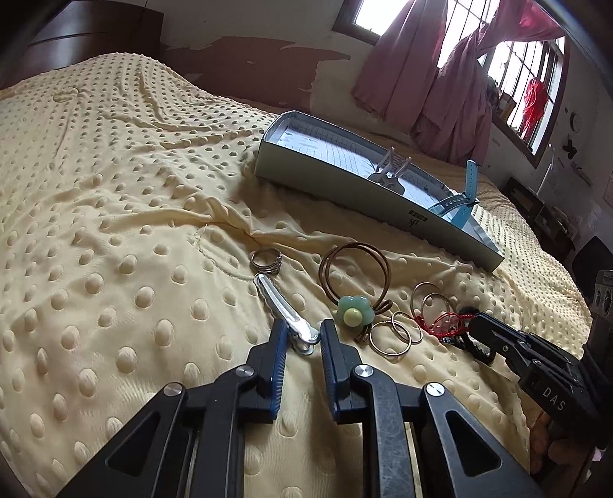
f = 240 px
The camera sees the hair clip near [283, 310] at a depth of 120 mm.
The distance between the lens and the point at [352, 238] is 192 mm.
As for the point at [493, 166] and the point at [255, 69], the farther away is the point at [493, 166].
